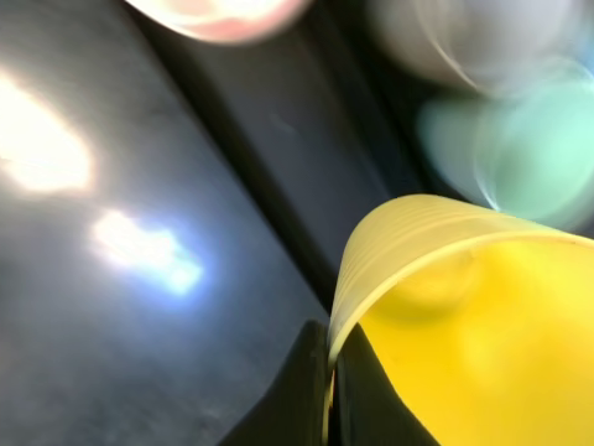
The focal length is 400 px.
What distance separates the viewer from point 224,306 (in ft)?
0.865

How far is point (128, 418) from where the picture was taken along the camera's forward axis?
0.271m

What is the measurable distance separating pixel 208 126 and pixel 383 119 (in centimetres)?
10.5

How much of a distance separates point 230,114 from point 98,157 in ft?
0.251

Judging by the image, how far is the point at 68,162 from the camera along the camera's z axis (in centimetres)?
22.1

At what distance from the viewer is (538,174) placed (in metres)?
0.188

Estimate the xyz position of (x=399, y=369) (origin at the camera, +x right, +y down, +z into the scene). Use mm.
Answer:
(36, 51, 139)

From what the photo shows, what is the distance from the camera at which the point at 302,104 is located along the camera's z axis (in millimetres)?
234

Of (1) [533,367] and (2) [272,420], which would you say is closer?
(2) [272,420]

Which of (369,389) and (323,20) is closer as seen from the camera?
(369,389)

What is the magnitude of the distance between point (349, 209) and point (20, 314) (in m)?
0.206

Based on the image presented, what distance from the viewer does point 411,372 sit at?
13.9 cm

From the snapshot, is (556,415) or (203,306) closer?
(556,415)

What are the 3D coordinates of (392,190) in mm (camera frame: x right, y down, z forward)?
(62, -21, 257)

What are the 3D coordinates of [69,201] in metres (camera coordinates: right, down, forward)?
(-0.127, -0.012, 0.227)

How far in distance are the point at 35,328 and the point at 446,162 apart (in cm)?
25.9

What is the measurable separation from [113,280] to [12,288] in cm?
5.3

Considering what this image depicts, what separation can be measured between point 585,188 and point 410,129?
0.101 meters

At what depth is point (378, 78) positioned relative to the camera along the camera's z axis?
0.780ft

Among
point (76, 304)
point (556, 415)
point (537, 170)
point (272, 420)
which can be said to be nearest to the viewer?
point (272, 420)

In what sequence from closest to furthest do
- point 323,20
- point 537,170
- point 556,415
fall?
point 556,415 < point 537,170 < point 323,20

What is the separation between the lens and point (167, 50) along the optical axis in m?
0.216

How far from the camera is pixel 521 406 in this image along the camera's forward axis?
0.117m
